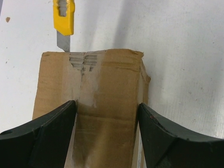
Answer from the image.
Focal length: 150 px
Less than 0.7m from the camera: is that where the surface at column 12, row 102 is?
yes
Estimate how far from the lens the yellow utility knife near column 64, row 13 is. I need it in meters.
about 0.160m
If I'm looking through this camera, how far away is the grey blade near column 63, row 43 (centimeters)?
about 17.7cm
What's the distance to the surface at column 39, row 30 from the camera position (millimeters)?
about 358mm
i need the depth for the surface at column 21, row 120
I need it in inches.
about 13.7in
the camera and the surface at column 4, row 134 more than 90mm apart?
no
